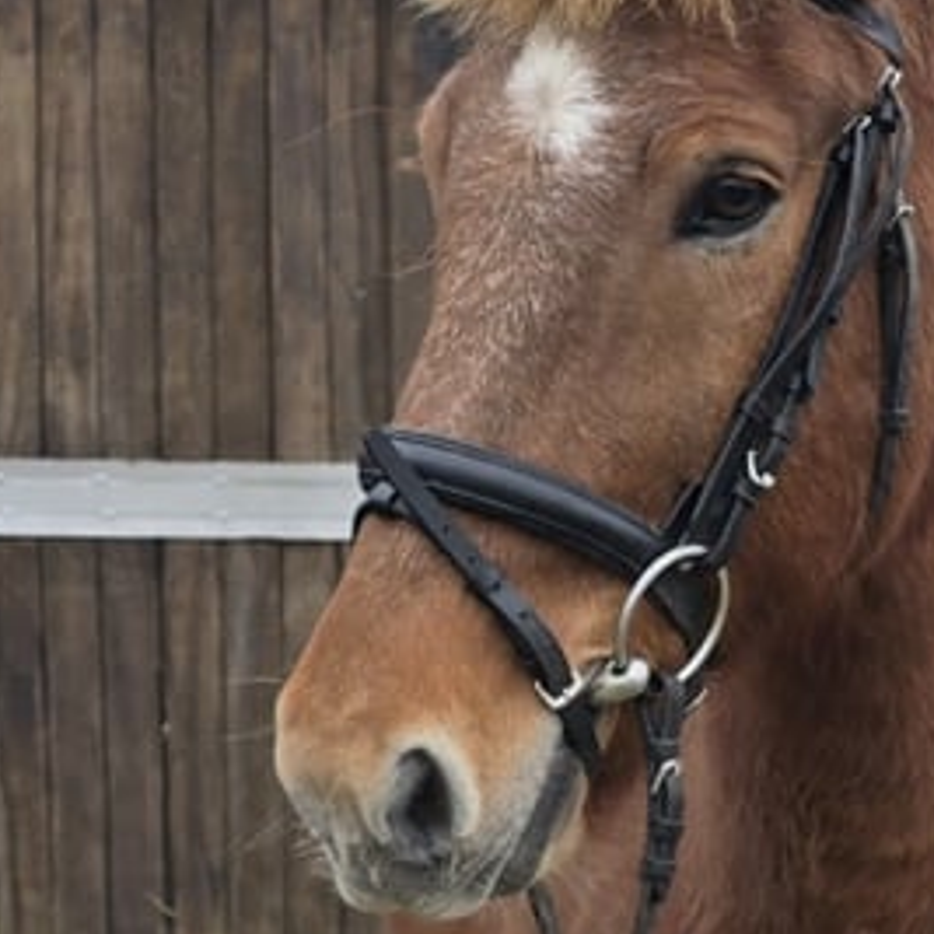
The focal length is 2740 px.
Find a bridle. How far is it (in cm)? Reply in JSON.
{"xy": [564, 690], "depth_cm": 140.5}
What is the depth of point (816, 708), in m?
1.560
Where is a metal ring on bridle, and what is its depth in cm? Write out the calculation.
Position in the image: (648, 585)
Opposite edges: (669, 550), (683, 683)
Span in the image = √((683 − 669)² + (683 − 550)²) = 134 px
Actual span ≈ 7.0 cm
Distance from the camera = focal length × actual span / span in the image = 2740 × 7.0 / 134 = 143.1 cm
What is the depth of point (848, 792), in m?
1.554
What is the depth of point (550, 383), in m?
1.408
